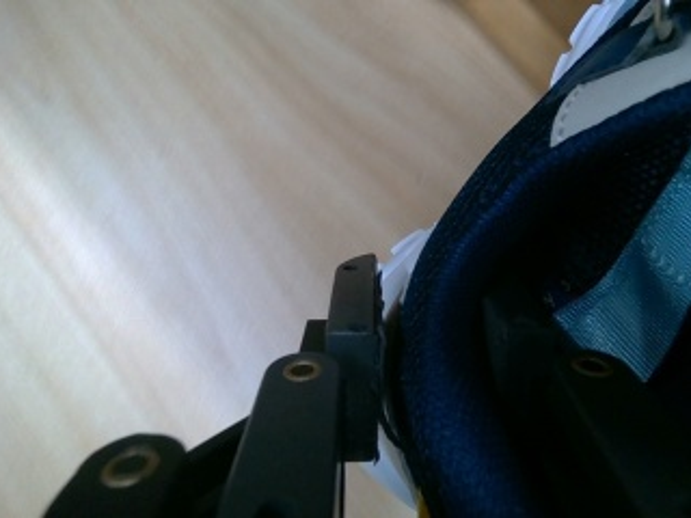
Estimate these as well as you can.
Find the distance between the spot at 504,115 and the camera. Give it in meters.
0.205 m.
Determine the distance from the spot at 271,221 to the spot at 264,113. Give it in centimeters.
5.0 cm.
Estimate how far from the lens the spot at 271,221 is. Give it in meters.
0.205 m.
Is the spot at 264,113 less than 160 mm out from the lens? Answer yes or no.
No.
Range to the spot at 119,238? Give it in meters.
0.209 m.
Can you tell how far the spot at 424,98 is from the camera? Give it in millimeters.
209 mm.
